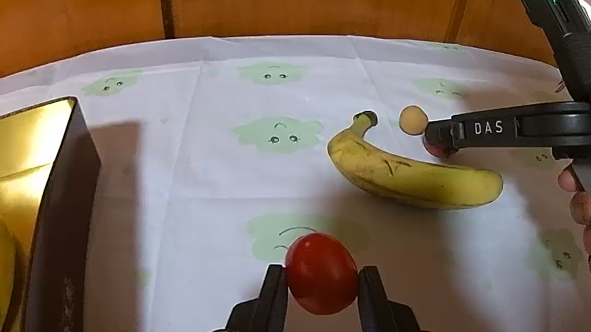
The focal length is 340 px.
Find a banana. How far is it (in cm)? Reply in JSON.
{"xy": [401, 178], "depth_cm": 19.8}
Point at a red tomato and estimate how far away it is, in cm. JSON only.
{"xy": [322, 270], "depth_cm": 11.6}
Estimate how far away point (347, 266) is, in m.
0.120
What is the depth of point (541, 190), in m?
0.244
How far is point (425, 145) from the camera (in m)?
0.261
